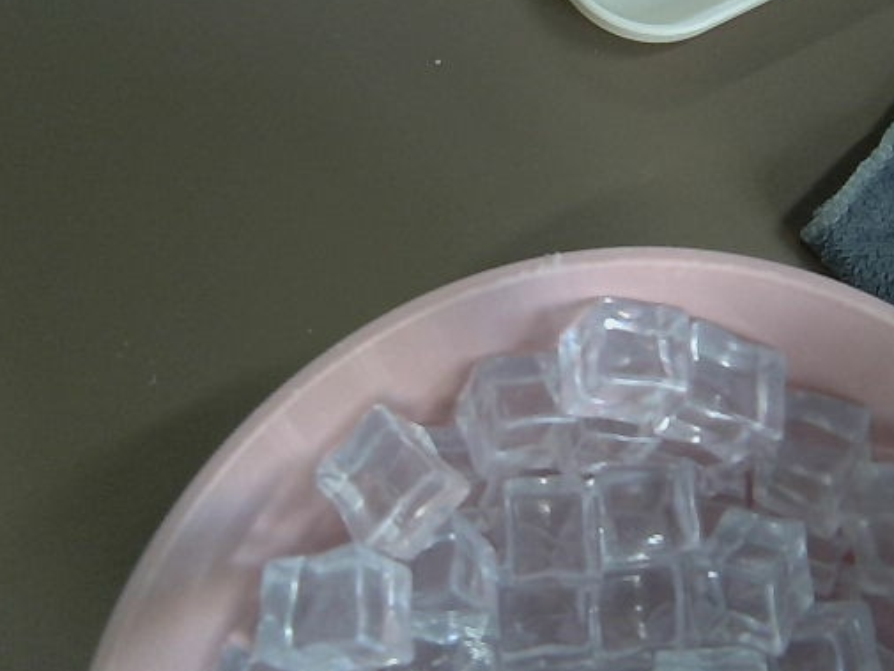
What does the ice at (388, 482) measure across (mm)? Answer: 28 mm
